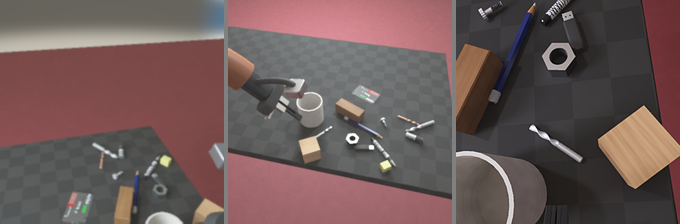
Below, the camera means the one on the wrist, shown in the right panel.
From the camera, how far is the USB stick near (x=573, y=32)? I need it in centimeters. 23.8 cm
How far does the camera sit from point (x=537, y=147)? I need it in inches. 8.5 in
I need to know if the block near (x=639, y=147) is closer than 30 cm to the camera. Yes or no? Yes
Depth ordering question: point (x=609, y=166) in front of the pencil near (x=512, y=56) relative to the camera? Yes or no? Yes
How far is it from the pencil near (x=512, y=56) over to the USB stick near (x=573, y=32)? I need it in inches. 3.0 in
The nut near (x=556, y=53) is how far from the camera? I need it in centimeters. 23.5 cm
